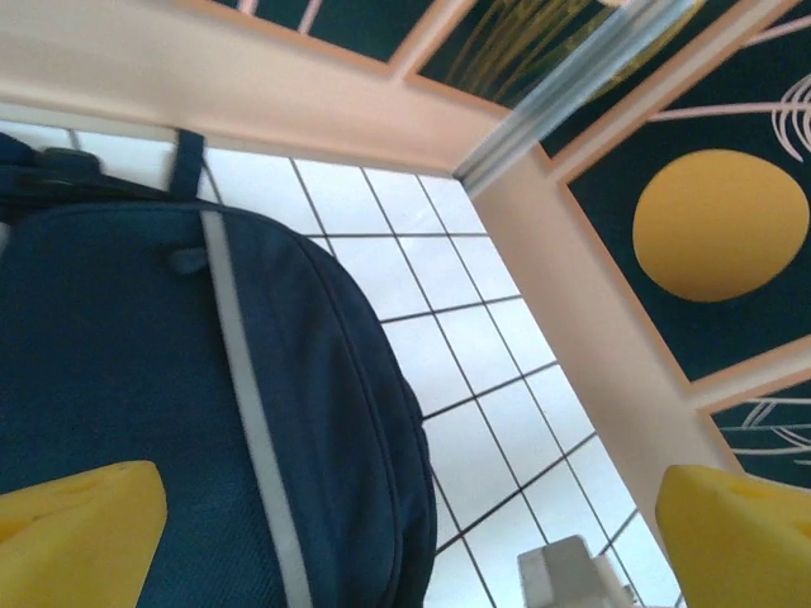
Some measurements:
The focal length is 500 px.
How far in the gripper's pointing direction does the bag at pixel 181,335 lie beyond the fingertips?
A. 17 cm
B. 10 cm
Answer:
A.
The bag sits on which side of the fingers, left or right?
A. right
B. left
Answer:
B.
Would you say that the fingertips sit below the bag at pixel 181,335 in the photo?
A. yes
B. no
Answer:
A.
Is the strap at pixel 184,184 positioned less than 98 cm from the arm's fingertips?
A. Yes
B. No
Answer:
A.
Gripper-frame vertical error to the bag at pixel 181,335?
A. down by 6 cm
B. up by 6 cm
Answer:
A.
